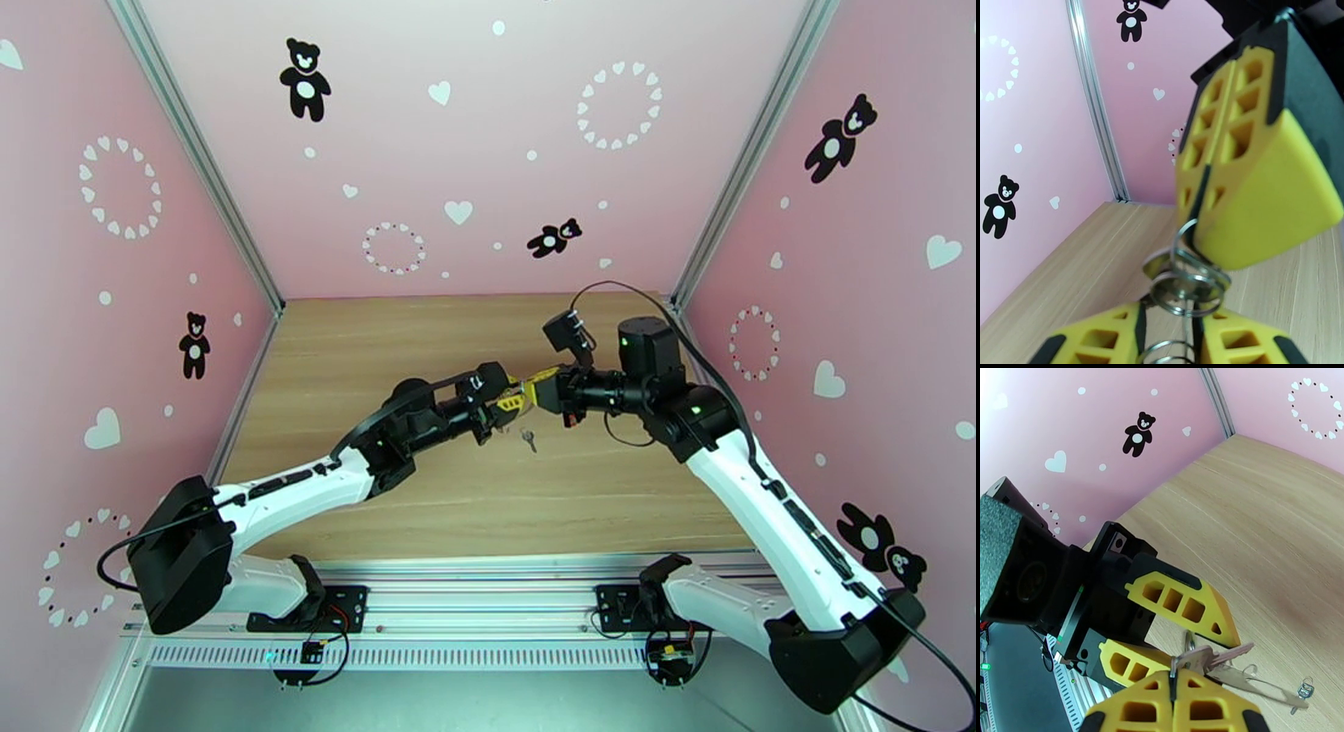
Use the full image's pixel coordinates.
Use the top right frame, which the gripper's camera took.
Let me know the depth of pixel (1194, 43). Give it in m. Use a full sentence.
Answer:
In this image, the depth of pixel (1194, 43) is roughly 0.549 metres.
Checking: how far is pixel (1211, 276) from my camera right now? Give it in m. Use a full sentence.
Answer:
From the viewpoint of this photo, pixel (1211, 276) is 0.066 metres away.
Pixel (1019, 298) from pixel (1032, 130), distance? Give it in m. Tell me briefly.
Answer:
The 3D distance between pixel (1019, 298) and pixel (1032, 130) comes to 0.420 metres.
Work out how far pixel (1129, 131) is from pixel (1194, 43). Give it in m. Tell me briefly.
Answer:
As the crow flies, pixel (1129, 131) to pixel (1194, 43) is 0.332 metres.
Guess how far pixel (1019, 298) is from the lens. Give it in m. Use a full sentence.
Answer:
As far as I can tell, pixel (1019, 298) is 0.466 metres from the camera.
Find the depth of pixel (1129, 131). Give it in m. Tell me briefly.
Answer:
The range from the camera to pixel (1129, 131) is 0.758 metres.
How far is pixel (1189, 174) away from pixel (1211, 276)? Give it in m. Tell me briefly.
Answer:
As the crow flies, pixel (1189, 174) to pixel (1211, 276) is 0.031 metres.
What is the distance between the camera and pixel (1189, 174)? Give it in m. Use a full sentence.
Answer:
The distance from the camera to pixel (1189, 174) comes out to 0.076 metres.
